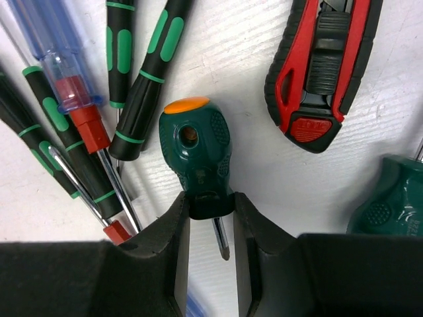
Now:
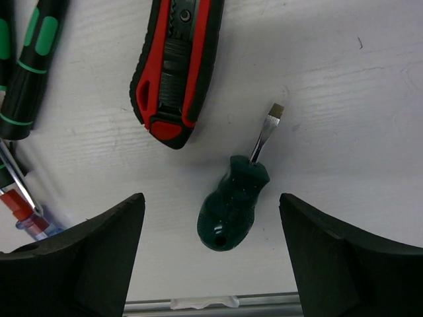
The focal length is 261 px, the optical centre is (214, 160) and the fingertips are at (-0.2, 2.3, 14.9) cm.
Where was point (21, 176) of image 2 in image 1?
[128, 201]
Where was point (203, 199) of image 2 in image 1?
[349, 216]
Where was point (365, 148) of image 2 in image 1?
out of view
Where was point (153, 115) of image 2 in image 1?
[295, 111]
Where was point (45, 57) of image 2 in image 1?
[166, 64]
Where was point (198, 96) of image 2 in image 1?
[355, 81]
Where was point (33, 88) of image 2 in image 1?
[152, 99]
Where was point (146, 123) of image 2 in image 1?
[284, 123]
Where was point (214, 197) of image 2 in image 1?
[372, 209]
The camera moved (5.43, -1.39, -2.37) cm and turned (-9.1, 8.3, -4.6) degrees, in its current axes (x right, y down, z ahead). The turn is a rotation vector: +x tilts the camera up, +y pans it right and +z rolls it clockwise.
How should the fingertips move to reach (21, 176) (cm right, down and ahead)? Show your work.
Same point in image 1: (128, 201)
Lens distortion: small
Without the rotation = (128, 201) rotated by (9.1, -8.3, 4.6) degrees = (83, 151)
Shift in x = 83 − 21 = 62 px
Pixels from centre = 83 − 214 = -131 px
Depth = (focal length × move right − pixels from centre × move ahead) ÷ shift = (261 × 5.43 − (-131) × (-2.37)) ÷ 62 = (1417.23 − 310.47) ÷ 62 = 1106.76 ÷ 62 = 17.9 cm
Right of the camera ≈ -13.5 cm
Down from the camera ≈ 1.1 cm
Offset = (right, down, depth) − fingertips = (-13.5, 1.1, 17.9) − (-0.2, 2.3, 14.9) = (-13.3, -1.2, 3.0) cm
Between the fingers? no
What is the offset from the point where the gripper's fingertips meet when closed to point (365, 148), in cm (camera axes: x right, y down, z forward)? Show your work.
Same point in image 1: out of view, so can't triangulate
Estimated depth ≈ 15.2 cm
Right of the camera = (x − centre x) × depth ÷ focal length = (365 − 214) × 15.2 ÷ 261 = 8.8 cm
Down from the camera = (y − centre y) × depth ÷ focal length = (148 − 160) × 15.2 ÷ 261 = -0.7 cm
Offset = (right, down, depth) − fingertips = (8.8, -0.7, 15.2) − (-0.2, 2.3, 14.9) = (9.0, -3.0, 0.3) cm
Between the fingers? no
